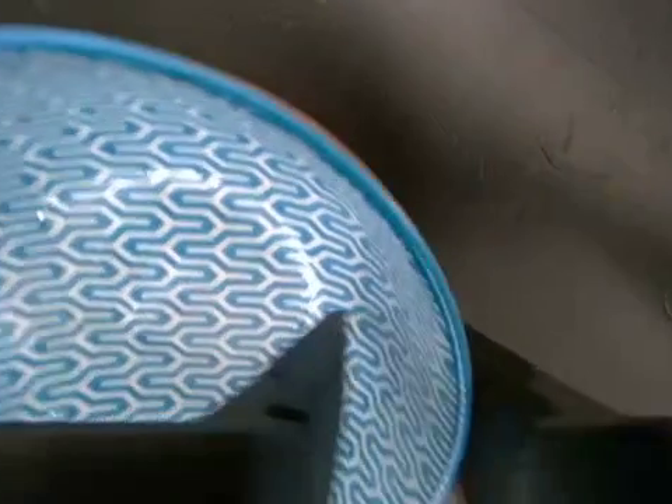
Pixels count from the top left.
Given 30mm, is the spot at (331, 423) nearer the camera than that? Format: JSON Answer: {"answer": false}
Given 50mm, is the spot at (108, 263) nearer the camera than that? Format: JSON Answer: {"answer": false}
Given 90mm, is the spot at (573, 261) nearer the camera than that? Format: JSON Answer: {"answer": false}
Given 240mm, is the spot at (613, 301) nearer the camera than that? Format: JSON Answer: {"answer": true}
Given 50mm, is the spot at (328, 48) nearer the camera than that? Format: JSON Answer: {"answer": false}
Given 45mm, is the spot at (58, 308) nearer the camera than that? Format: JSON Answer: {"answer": false}
